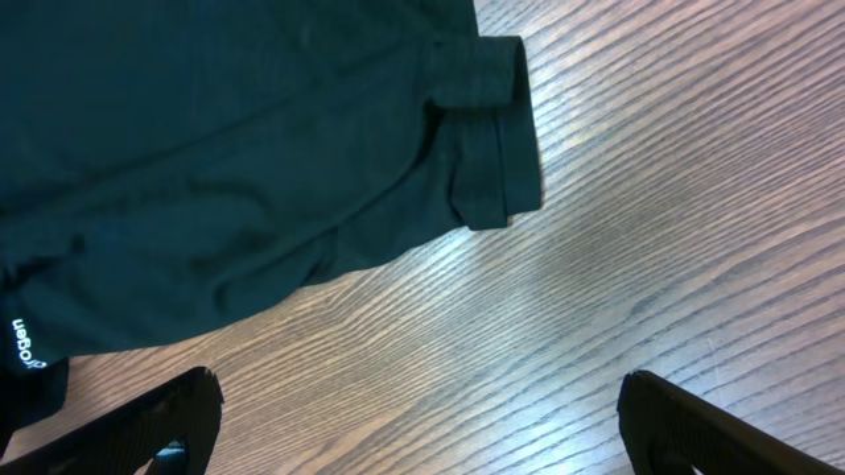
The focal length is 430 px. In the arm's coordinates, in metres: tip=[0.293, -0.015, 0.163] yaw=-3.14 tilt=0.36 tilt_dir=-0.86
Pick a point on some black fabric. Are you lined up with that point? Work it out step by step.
Black fabric: pixel (251, 143)
Going straight down, the gripper lands at: (488, 249)
Error right in the picture ≈ -0.165 m
Error up in the picture ≈ 0.064 m
Picture right, in the arm's axes = (cos(yaw), sin(yaw)) = (cos(-3.14), sin(-3.14)) = (-1.000, -0.002)
Picture up, in the arm's axes = (-sin(yaw), cos(yaw)) = (0.002, -1.000)
Move = error right * picture right + error up * picture up = -0.165 * (-1.000, -0.002) + 0.064 * (0.002, -1.000) = (0.165, -0.064) m
Target = tip + move = (0.293, -0.015) + (0.165, -0.064) = (0.458, -0.079) m
Distance to move = sqrt(0.165^2 + (-0.064)^2) = 0.177 m
Lined up (within 0.02 m)? 0.177 >= 0.02, so no
